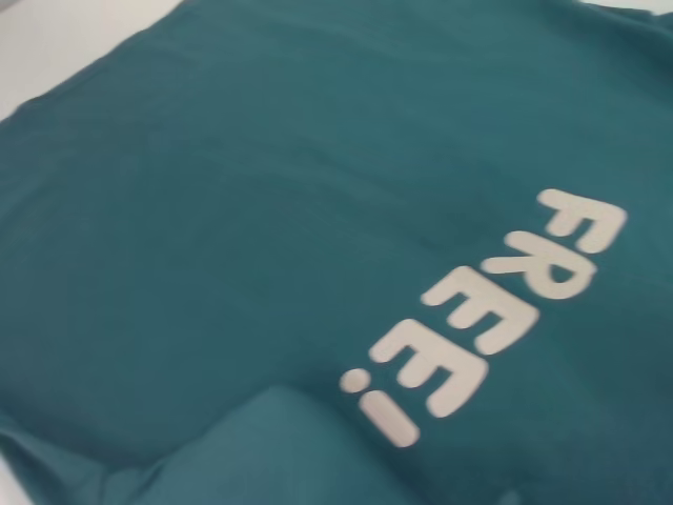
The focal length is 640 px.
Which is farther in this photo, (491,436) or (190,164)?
(190,164)

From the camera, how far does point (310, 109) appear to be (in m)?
0.484

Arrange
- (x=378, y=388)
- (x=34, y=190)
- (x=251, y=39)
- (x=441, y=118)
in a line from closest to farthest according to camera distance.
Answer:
(x=378, y=388) → (x=441, y=118) → (x=34, y=190) → (x=251, y=39)

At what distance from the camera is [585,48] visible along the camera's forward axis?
43.5 cm

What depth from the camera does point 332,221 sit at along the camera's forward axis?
0.399 meters

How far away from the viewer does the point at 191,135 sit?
1.651 feet

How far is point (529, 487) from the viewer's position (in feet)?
0.868

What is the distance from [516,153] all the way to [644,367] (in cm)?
15.8

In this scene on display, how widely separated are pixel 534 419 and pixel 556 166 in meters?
0.161

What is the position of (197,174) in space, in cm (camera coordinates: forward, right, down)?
(46.9, -9.7, -6.0)

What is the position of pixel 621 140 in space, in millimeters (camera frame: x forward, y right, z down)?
(373, 168, -67)

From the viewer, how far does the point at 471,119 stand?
426 millimetres

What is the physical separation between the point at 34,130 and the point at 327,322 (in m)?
0.368

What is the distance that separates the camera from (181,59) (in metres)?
0.584

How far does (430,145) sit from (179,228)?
0.177m

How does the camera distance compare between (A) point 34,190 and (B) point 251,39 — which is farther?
(B) point 251,39

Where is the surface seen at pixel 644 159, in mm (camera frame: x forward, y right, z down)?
(360, 175, -54)

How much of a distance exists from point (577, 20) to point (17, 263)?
42.7 centimetres

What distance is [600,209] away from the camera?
13.68 inches

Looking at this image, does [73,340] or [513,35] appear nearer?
[73,340]

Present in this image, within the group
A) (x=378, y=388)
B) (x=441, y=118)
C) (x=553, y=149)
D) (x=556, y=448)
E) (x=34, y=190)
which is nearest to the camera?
(x=556, y=448)

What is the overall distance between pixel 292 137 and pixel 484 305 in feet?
0.683

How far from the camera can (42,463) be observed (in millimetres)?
339
